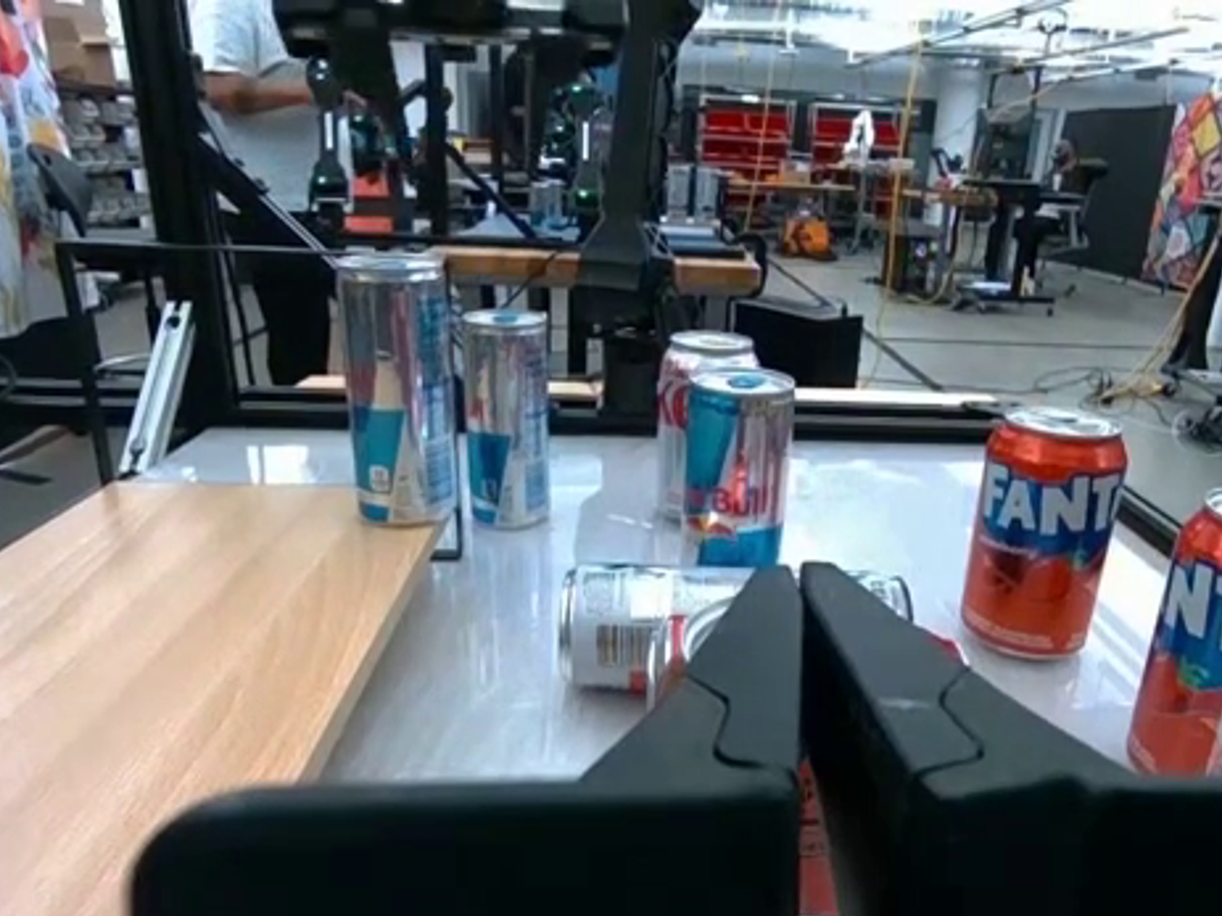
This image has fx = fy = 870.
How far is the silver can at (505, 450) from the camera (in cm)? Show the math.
True span ~ 14.1 cm
Edge pixels: (505, 312), (505, 526)
Span in pixels = 526 - 312 = 214 px
Distance from the camera = focal length * true span / span in pixels = 870 * 14.1 / 214 = 57.3 cm
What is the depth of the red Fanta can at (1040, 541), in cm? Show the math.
True span ~ 12.4 cm
Edge pixels: (1021, 653), (1064, 411)
Span in pixels = sqrt((1064 - 1021)**2 + (653 - 411)**2) = 246 px
Distance from the camera = focal length * true span / span in pixels = 870 * 12.4 / 246 = 43.9 cm
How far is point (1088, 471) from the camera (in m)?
0.406
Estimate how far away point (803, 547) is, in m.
0.566
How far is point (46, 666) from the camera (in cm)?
30.4
